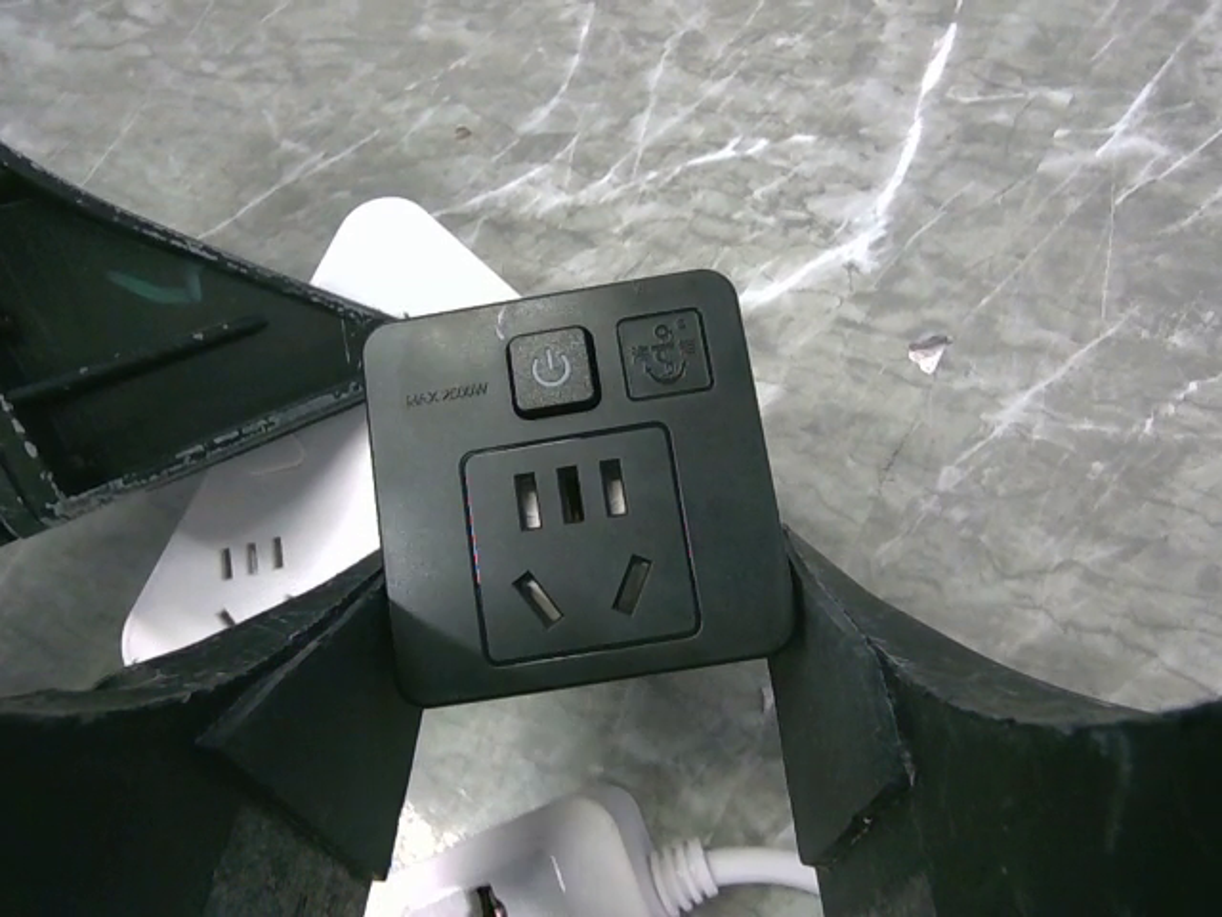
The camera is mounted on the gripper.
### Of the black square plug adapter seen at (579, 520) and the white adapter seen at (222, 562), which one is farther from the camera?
the white adapter

